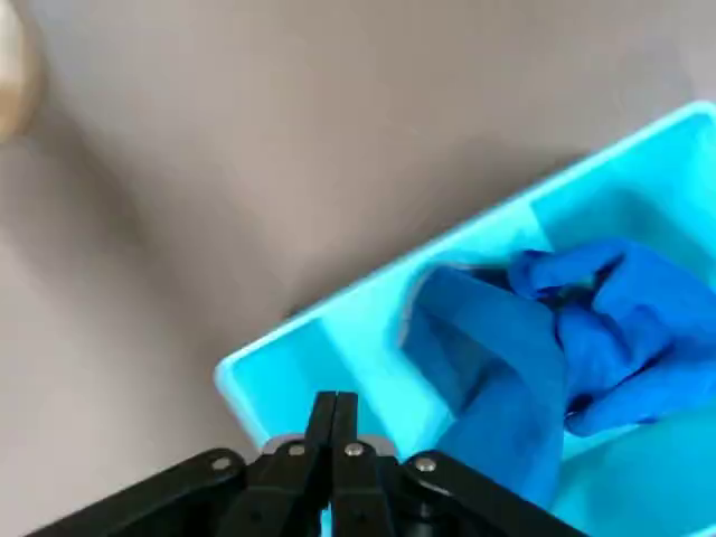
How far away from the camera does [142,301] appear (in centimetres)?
37.2

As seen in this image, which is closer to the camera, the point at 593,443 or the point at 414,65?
the point at 414,65

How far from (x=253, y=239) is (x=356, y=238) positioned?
8.5 cm

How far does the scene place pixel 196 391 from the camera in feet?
1.250

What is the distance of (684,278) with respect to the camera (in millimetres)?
287

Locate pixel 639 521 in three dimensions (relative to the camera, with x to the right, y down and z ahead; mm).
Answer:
(193, 171, 297)

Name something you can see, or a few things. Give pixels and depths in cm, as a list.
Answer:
- box (337,324): 36.3 cm

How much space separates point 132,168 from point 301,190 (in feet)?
0.465

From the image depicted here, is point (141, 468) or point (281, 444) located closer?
point (281, 444)

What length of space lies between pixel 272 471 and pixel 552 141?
1.068 ft

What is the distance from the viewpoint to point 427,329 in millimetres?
351

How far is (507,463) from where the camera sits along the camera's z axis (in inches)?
12.52

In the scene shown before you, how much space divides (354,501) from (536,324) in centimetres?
26.5

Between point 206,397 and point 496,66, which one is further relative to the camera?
point 206,397

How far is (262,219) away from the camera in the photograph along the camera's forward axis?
1.166 feet

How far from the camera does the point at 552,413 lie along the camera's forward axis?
301mm

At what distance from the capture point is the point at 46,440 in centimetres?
39.8

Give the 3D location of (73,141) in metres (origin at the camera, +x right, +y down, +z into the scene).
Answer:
(-0.236, -0.110, 0.355)
